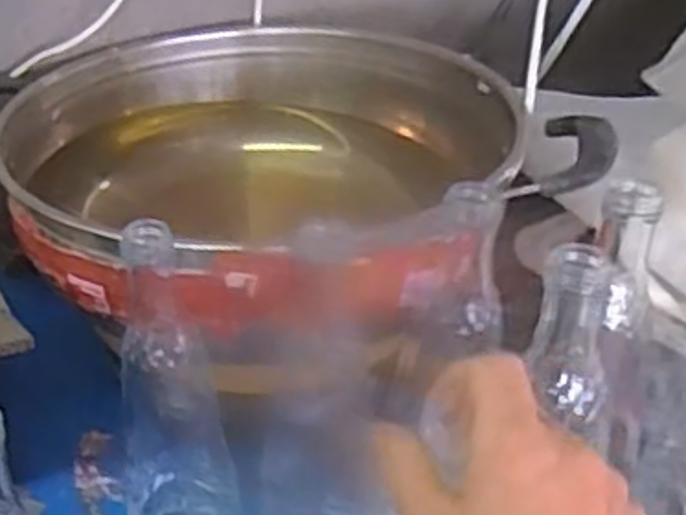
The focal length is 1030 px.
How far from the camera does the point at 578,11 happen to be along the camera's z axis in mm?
817

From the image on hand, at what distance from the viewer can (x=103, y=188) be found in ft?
2.408

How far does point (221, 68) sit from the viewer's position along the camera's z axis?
29.92 inches

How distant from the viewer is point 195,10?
84.1 cm

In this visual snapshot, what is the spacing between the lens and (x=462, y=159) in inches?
27.95

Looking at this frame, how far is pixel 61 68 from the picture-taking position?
764mm

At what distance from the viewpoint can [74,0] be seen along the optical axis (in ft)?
2.545
